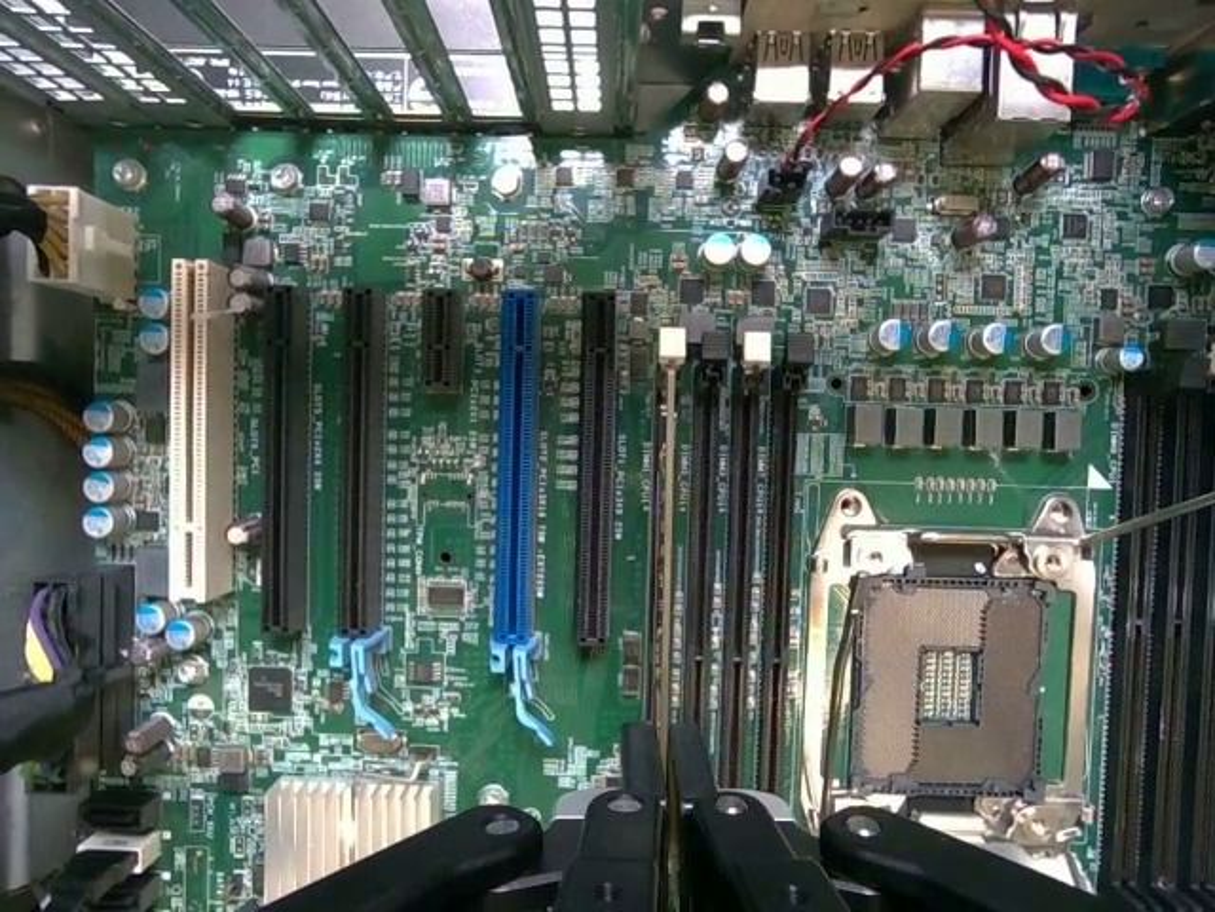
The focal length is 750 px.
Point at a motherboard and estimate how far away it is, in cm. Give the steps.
Position in the image: (458, 551)
Endpoints: (86, 522), (1117, 511)
Size in the image = √((1117 − 86)² + (522 − 511)²) = 1031 px
True size ≈ 27.3 cm
Distance from the camera = focal length × true size / size in the image = 750 × 27.3 / 1031 = 19.9 cm
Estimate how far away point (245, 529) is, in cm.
19.3
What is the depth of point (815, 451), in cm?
20.0
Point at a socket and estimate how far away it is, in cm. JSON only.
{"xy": [950, 686], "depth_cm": 20.0}
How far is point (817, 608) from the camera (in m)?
0.201
